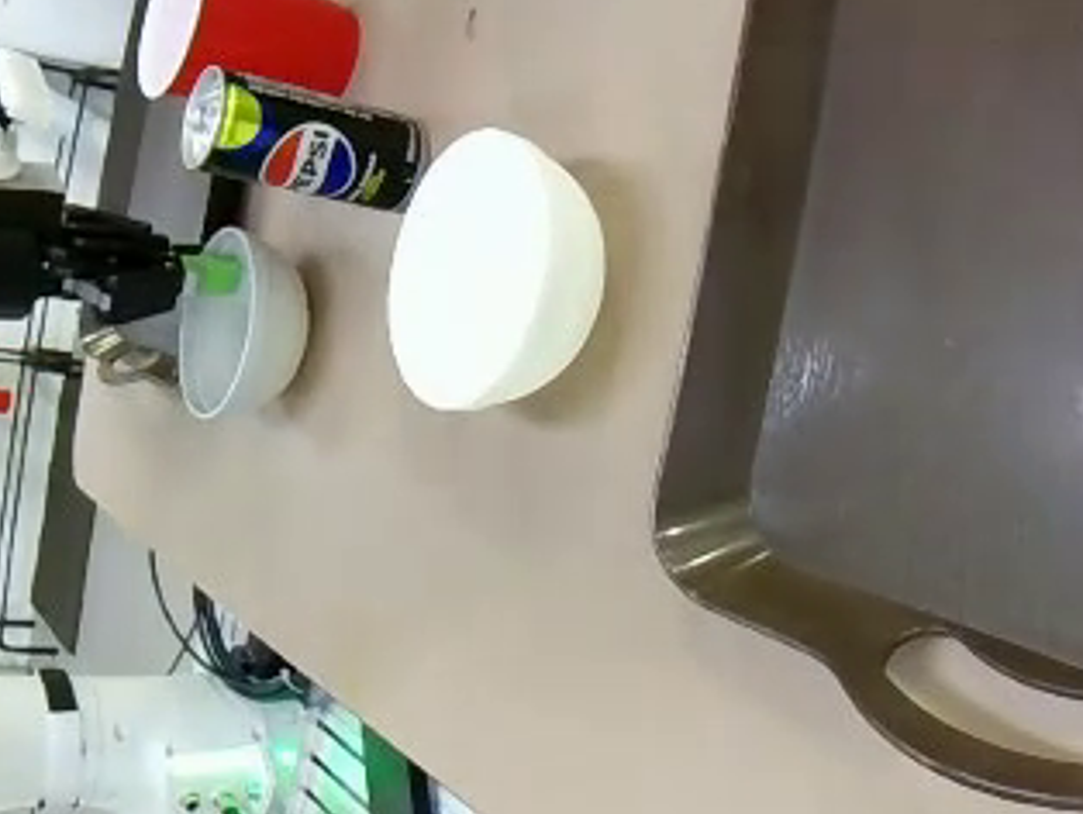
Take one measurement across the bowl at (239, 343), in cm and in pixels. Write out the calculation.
True size ~ 10.3 cm
Opposite edges: (244, 232), (244, 412)
Size in pixels = 412 - 232 = 180 px
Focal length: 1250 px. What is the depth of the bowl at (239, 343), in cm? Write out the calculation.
Distance from the camera = focal length * true size / size in pixels = 1250 * 10.3 / 180 = 71.5 cm
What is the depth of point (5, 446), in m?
4.198
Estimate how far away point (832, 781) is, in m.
0.373
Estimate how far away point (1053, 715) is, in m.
0.303
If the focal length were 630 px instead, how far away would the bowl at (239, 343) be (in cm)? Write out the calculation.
Distance from the camera = focal length * true size / size in pixels = 630 * 10.3 / 180 = 36.0 cm
